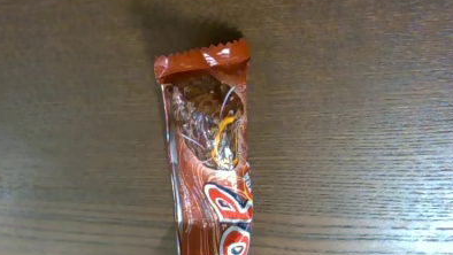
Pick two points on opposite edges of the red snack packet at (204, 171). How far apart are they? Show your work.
Real span ~ 4.3 cm
Edge pixels: (171, 175), (248, 168)
Span in the image = sqrt((248 - 171)**2 + (175 - 168)**2) = 77 px
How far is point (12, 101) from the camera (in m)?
0.239
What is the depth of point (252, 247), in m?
0.252
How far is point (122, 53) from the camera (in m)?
0.208
